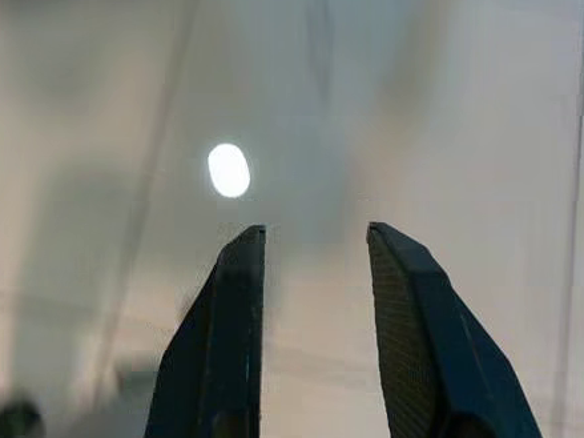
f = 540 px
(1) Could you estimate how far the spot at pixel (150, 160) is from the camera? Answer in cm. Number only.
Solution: 67.0
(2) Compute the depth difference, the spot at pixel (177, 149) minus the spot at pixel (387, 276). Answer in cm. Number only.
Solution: 57.7
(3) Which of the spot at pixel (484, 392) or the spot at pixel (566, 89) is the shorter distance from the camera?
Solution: spot at pixel (484, 392)
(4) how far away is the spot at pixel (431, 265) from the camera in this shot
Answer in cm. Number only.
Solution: 9.0
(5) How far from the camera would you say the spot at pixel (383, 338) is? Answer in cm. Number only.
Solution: 10.1
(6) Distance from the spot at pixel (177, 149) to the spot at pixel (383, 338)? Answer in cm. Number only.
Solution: 60.8
